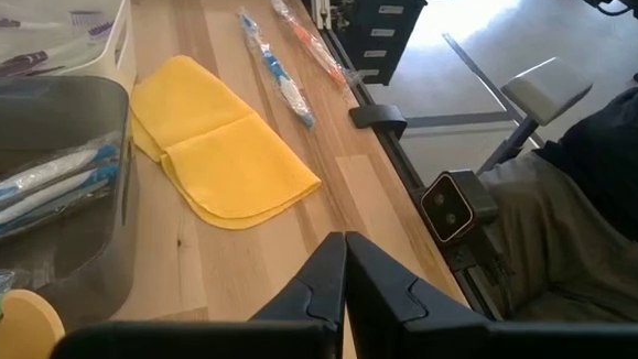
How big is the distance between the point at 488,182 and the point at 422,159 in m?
1.009

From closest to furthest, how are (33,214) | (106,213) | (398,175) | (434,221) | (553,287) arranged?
(33,214) → (106,213) → (434,221) → (398,175) → (553,287)

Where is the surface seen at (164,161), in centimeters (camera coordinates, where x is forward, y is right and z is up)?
(28.9, -12.6, 1.5)

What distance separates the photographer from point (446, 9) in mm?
2690

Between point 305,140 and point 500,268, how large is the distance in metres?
0.196

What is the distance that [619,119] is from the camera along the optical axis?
571mm

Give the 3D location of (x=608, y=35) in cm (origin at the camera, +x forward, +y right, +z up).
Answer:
(291.9, 238.1, 118.3)

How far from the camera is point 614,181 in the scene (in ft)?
1.770

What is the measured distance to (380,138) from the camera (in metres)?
0.367

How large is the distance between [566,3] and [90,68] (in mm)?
4133

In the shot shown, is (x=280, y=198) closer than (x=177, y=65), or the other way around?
(x=280, y=198)

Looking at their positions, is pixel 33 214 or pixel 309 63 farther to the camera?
pixel 309 63

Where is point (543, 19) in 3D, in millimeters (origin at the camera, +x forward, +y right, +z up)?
(2892, 1832, 1308)

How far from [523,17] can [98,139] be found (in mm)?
3418

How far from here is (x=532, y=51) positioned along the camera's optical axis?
8.204ft

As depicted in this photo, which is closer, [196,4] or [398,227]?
[398,227]

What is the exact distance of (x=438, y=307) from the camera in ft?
0.202

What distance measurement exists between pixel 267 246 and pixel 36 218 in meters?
0.150

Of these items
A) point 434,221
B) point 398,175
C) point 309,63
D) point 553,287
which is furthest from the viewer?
point 553,287

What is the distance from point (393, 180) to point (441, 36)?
238.9cm

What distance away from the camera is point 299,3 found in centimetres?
50.9

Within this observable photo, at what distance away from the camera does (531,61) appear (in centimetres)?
240.1

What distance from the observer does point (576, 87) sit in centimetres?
65.7
